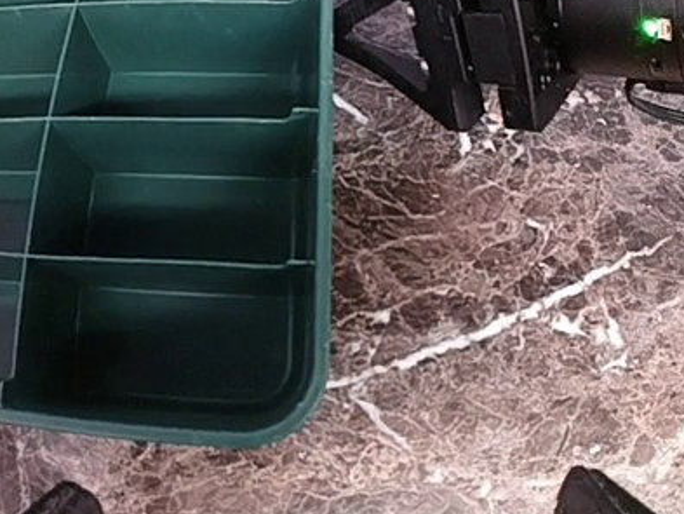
How far back from the lens is the spot at pixel (458, 493)?
(A) 497 millimeters
(B) 271 millimeters
(C) 912 millimeters

B

If I drew a straight line from the spot at pixel (129, 507) to the spot at pixel (505, 460), how long would it be?
(A) 182 millimeters
(B) 105 millimeters

A

For my depth test, please say which of the spot at pixel (493, 476) and the spot at pixel (578, 58) is the farther object.
(A) the spot at pixel (578, 58)
(B) the spot at pixel (493, 476)

B

